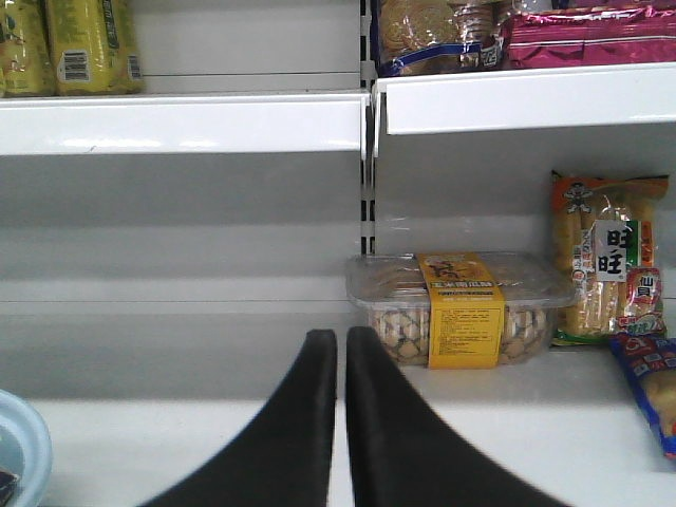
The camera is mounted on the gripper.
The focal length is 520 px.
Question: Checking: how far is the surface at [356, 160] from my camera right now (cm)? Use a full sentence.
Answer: The depth of the surface at [356, 160] is 64.9 centimetres.

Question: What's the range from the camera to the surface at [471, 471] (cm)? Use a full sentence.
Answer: The surface at [471, 471] has a depth from the camera of 6.5 centimetres.

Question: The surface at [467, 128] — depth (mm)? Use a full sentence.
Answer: The distance from the camera to the surface at [467, 128] is 281 millimetres.

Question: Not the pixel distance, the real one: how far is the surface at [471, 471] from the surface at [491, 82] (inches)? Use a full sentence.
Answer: From the surface at [471, 471] to the surface at [491, 82] it is 9.8 inches.

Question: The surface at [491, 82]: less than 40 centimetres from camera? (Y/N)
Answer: Y

